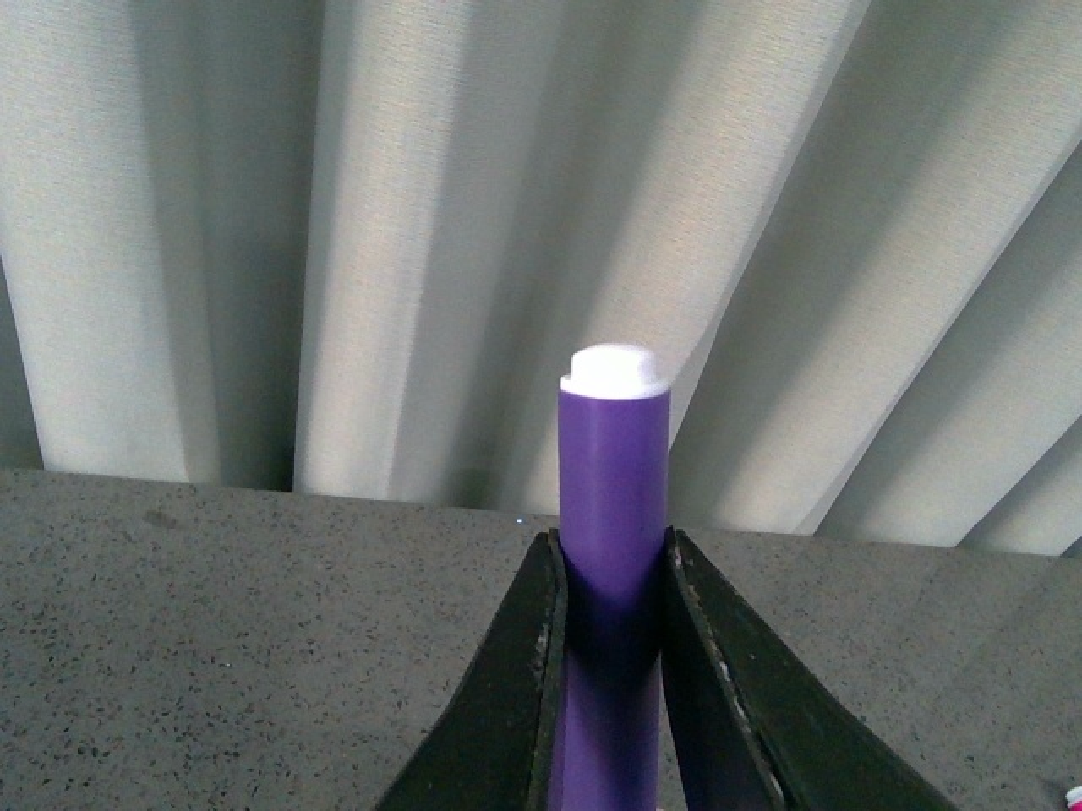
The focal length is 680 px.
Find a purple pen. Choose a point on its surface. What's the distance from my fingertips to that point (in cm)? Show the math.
Where the fingertips would meet: pixel (599, 557), depth ~ 10.2 cm
Purple pen: pixel (614, 396), depth ~ 8.3 cm
Forward = object depth - fingertip depth = 8.3 - 10.2 = -1.9 cm
Right of the fingertips ~ 0.0 cm
Down from the fingertips ~ -2.4 cm
Distance = sqrt(forward**2 + right**2 + down**2) = sqrt((-1.9)**2 + 0.0**2 + (-2.4)**2) = 3.1 cm
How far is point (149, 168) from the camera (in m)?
0.247
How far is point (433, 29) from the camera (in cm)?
23.1
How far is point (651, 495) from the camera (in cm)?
8.7
